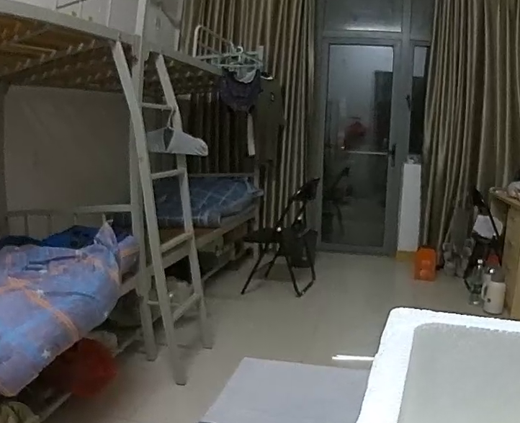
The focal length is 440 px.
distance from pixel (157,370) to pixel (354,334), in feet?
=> About 3.6 feet
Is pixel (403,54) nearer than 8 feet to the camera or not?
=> No
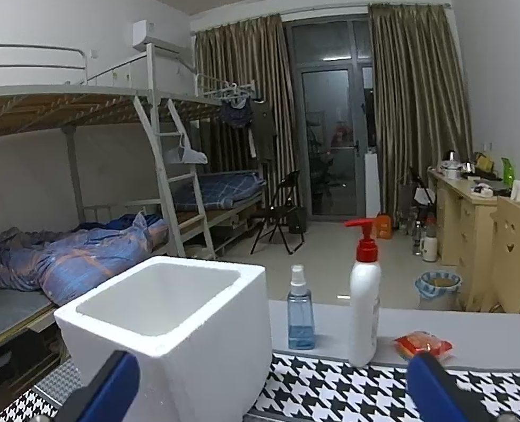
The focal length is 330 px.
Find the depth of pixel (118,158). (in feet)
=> About 9.9 feet
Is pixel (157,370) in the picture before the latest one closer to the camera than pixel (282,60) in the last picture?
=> Yes
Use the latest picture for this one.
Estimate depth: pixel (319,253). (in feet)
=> About 10.0 feet
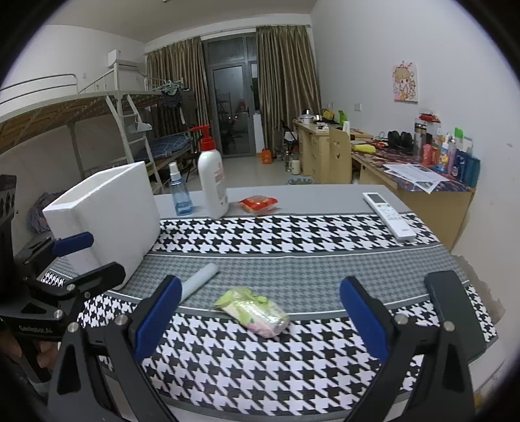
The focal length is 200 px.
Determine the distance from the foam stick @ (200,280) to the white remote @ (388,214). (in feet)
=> About 1.2 feet
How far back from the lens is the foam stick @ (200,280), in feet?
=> About 0.9 feet
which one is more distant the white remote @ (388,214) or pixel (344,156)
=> Pixel (344,156)
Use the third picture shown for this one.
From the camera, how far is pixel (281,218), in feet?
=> About 1.4 feet
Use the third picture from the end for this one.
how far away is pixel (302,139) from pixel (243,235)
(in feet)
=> About 3.3 feet
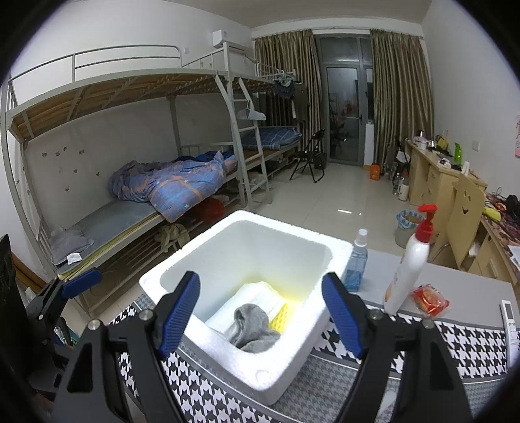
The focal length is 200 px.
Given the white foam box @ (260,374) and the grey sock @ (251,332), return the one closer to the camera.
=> The white foam box
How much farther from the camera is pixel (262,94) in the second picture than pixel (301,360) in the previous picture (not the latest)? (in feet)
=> 12.4 feet
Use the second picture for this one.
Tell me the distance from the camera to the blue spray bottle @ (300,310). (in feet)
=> About 1.5 feet
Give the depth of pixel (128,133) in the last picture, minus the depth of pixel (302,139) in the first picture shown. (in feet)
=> -7.1 feet
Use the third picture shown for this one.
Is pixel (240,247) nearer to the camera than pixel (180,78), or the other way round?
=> Pixel (240,247)
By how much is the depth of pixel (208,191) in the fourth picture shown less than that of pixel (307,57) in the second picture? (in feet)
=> 7.8 feet
